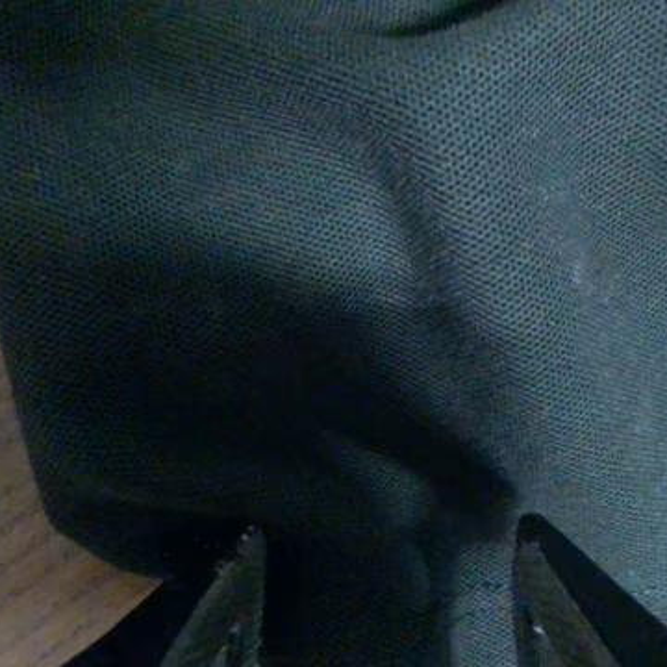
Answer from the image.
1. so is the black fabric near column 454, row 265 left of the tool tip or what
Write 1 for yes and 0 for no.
0
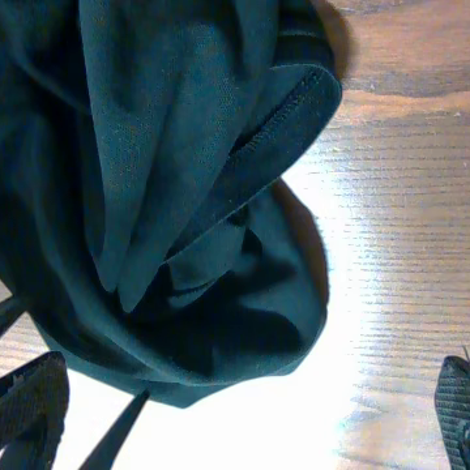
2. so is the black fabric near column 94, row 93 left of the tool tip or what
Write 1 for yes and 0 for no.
1
